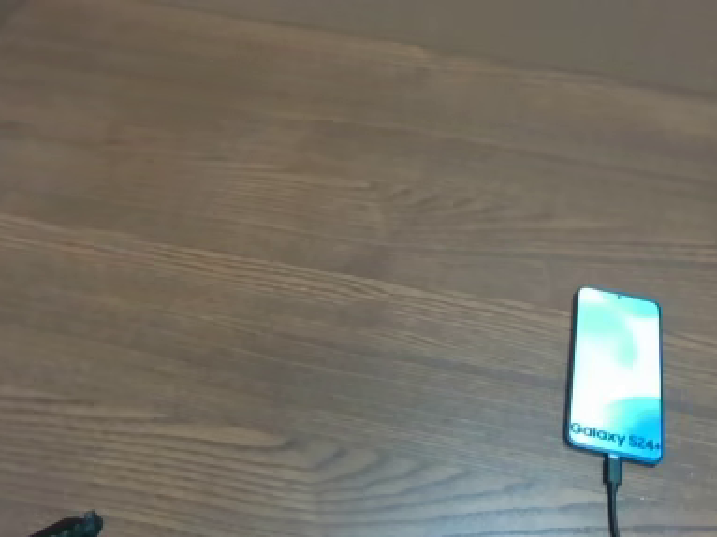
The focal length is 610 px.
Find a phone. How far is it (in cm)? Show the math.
Pixel: (614, 377)
Opposite edges: (569, 371), (661, 378)
Size in pixels = sqrt((661 - 569)**2 + (378 - 371)**2) = 92 px
Actual size ~ 7.7 cm
Distance = focal length * actual size / size in pixels = 610 * 7.7 / 92 = 51.1 cm
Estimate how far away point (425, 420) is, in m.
0.47
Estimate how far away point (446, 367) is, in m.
0.50
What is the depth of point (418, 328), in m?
0.52
